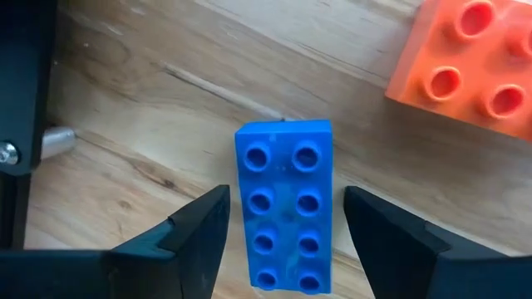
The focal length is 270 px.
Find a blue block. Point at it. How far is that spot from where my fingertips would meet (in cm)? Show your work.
Where the fingertips would meet: pixel (292, 199), depth ≈ 11.0 cm
Blue block: pixel (283, 148), depth ≈ 8.8 cm
Forward = object depth − fingertip depth = 8.8 − 11.0 = -2.2 cm
Right of the fingertips ≈ -0.5 cm
Down from the fingertips ≈ -2.0 cm
Straight-line distance = √(forward² + right² + down²) = √((-2.2)² + (-0.5)² + (-2.0)²) = 3.0 cm
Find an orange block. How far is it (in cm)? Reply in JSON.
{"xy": [462, 77], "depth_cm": 6.9}
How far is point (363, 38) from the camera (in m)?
0.095
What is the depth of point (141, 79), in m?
0.118
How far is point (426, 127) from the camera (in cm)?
9.9
